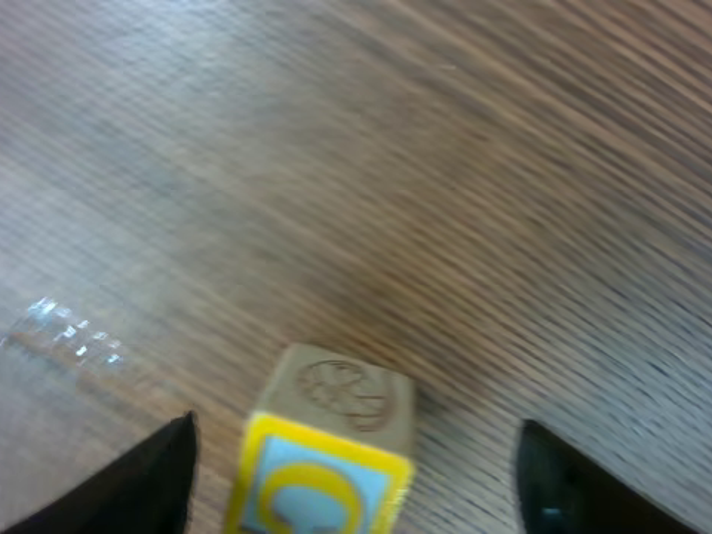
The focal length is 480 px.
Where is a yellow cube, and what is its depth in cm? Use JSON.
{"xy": [325, 467], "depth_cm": 8.1}
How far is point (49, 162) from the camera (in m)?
0.106
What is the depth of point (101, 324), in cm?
11.5
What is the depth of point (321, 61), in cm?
9.4
